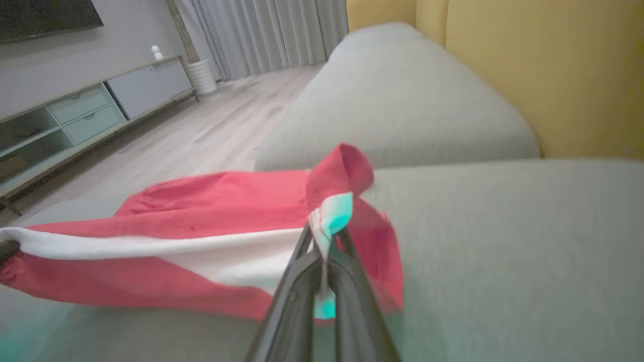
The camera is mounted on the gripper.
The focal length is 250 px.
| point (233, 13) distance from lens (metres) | 3.15 |
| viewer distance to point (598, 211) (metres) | 0.21 |
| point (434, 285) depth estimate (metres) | 0.18 |
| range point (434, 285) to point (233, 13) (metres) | 4.08 |
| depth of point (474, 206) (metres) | 0.24 |
